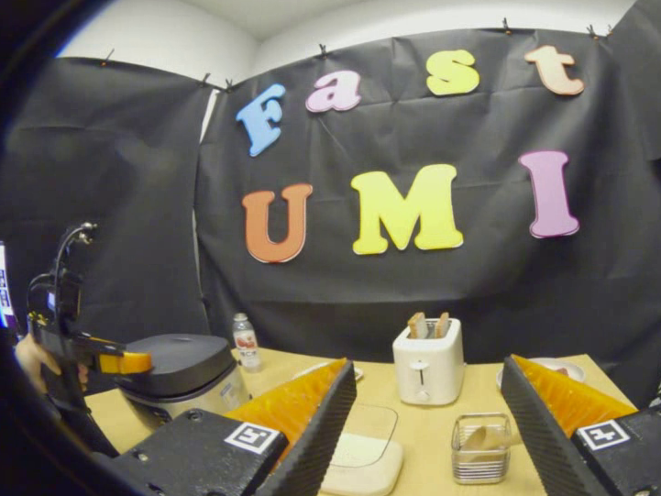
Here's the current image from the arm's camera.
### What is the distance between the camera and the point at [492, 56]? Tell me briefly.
Maybe 76.4 cm.

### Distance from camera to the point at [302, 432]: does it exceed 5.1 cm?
Yes.

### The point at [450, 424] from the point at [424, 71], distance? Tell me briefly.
Around 123.3 cm, point to point.

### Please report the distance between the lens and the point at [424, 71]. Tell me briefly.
Roughly 89.0 cm from the viewpoint.

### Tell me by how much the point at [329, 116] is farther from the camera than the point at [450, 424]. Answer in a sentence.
The gap is 62.2 cm.

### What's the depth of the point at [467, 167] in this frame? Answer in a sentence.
The camera is 81.0 cm from the point at [467, 167].

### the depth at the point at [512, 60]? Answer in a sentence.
It's about 72.8 cm away.

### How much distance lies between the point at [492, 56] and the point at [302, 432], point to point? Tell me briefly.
Looks like 126.5 cm.

